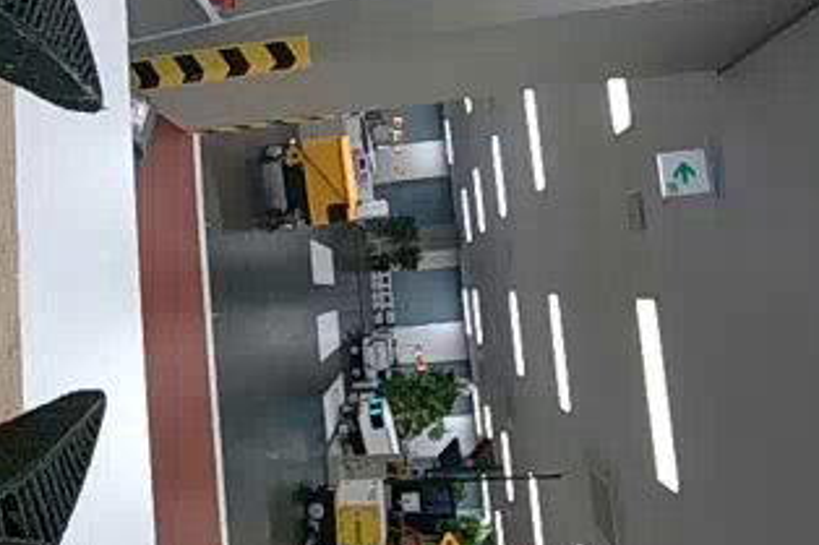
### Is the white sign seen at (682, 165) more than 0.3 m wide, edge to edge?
Nope.

